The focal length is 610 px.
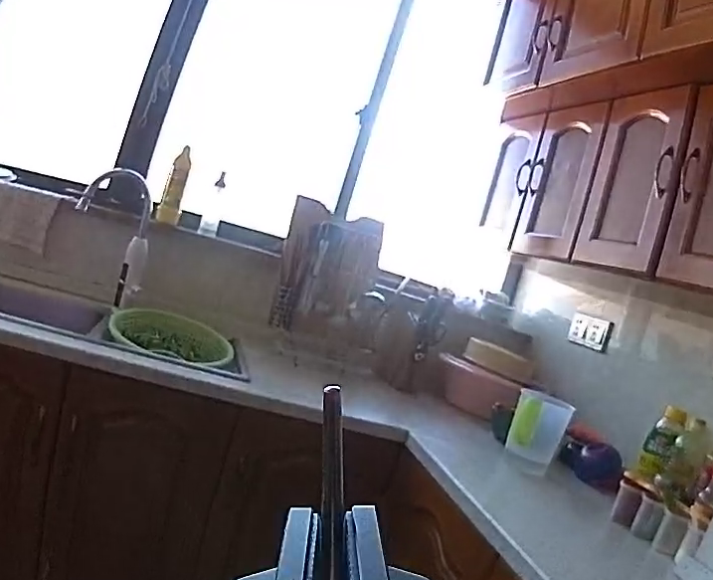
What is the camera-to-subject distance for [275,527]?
1.245 m

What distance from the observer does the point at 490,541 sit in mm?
864

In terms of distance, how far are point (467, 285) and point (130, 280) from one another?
109.6cm

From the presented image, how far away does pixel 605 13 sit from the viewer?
126.7 centimetres

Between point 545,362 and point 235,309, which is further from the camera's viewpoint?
point 545,362

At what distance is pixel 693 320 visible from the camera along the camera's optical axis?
1294mm

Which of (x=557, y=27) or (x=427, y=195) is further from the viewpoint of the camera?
(x=427, y=195)

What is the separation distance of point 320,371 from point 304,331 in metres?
0.119

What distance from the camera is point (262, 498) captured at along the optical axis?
4.040 ft

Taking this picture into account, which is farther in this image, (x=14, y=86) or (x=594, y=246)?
(x=14, y=86)

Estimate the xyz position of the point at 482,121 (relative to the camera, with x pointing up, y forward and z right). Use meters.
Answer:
(0.574, 2.002, 0.426)

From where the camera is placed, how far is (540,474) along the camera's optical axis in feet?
4.081

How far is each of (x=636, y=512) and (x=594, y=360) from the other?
2.130ft

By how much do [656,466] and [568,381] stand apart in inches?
21.09

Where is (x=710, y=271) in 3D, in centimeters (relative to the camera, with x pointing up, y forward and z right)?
(5.0, 94.8, 61.7)

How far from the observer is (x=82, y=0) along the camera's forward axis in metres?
1.695

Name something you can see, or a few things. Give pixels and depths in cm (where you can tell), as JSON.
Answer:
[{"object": "sink", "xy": [7, 293], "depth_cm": 141.3}, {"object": "thin chopstick", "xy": [332, 448]}, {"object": "green colander", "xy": [171, 335], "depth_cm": 137.8}]

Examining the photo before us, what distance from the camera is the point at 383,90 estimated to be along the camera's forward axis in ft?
6.401
